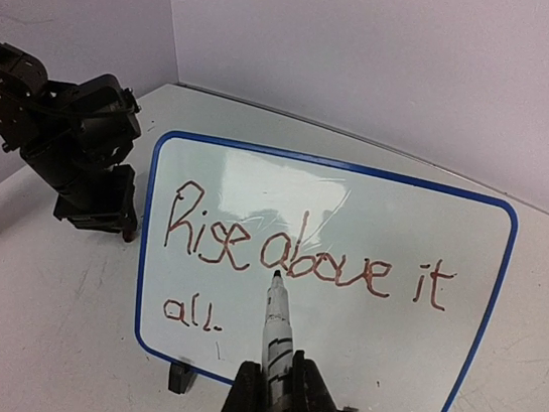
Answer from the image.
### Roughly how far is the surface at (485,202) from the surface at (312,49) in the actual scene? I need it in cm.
52.4

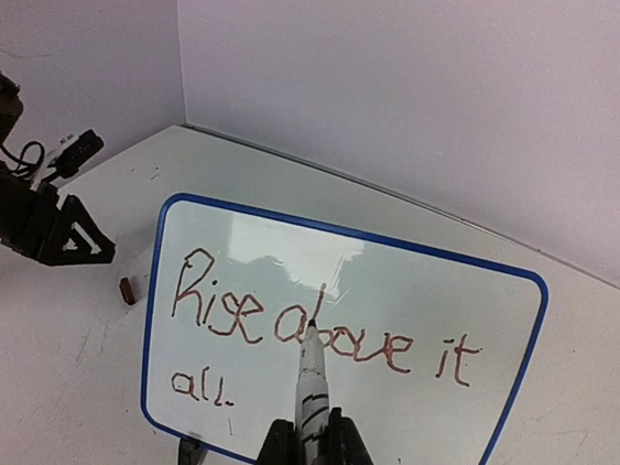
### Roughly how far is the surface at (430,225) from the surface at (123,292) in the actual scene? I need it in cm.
46.7

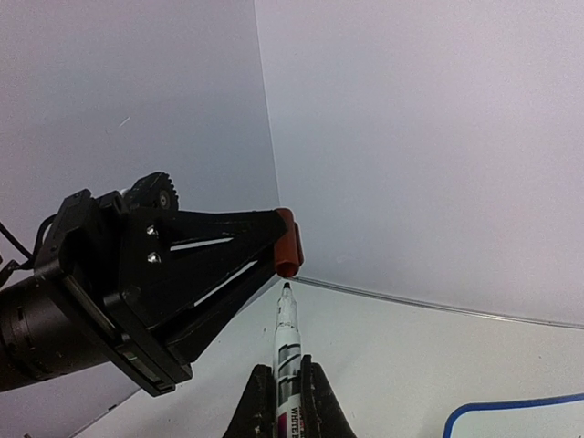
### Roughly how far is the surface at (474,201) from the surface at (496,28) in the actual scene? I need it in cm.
33.1

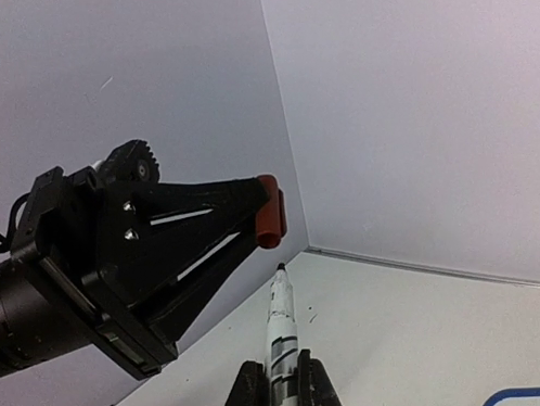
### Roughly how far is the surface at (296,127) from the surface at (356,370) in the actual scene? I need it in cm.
51.3

